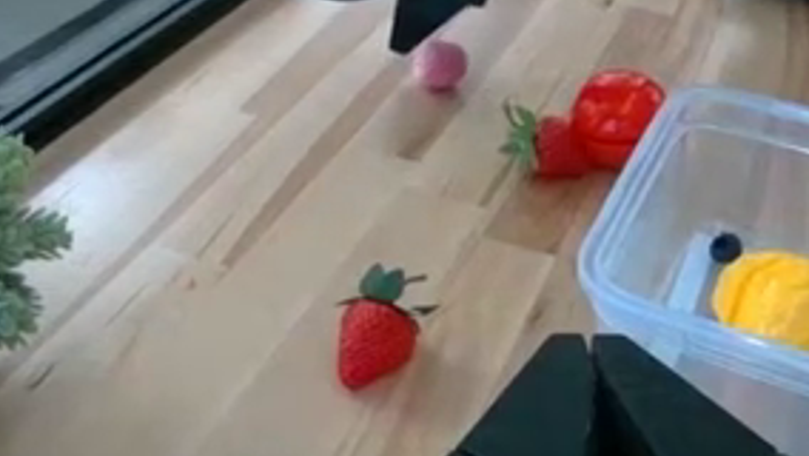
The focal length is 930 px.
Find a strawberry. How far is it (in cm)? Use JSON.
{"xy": [377, 343], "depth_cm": 36.5}
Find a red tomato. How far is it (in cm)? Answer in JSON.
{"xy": [622, 98], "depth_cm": 48.6}
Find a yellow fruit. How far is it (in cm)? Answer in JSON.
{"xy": [787, 300], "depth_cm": 37.3}
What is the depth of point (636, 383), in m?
0.09
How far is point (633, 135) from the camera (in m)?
0.48
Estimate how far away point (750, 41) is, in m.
0.63
